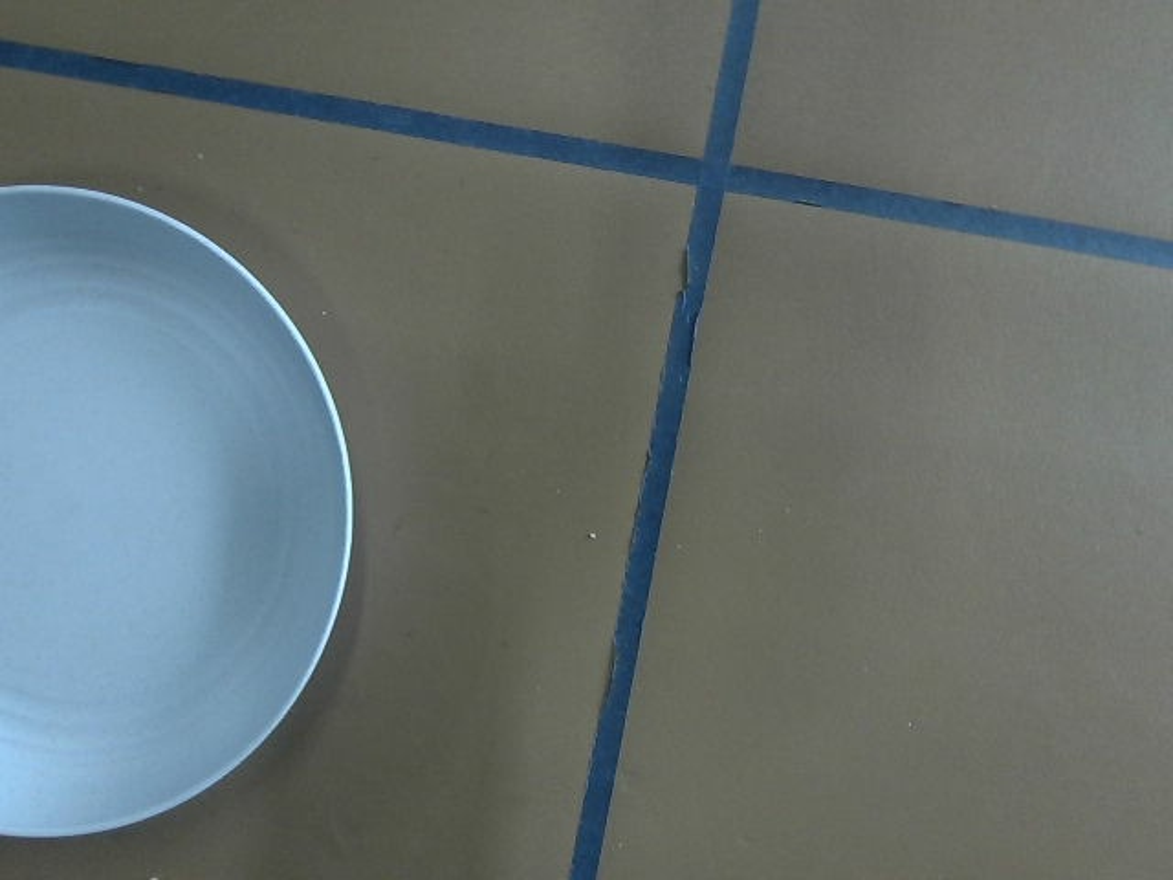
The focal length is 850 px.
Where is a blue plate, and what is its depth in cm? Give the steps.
Location: (176, 514)
Opposite edges: (175, 222), (175, 803)
Span in pixels = 803 − 222 = 581 px
Actual span ≈ 20.6 cm
Distance from the camera = focal length × actual span ÷ span in pixels = 850 × 20.6 ÷ 581 = 30.1 cm
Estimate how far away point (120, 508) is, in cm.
31.7
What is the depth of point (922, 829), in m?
0.32
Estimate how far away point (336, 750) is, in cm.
32.2
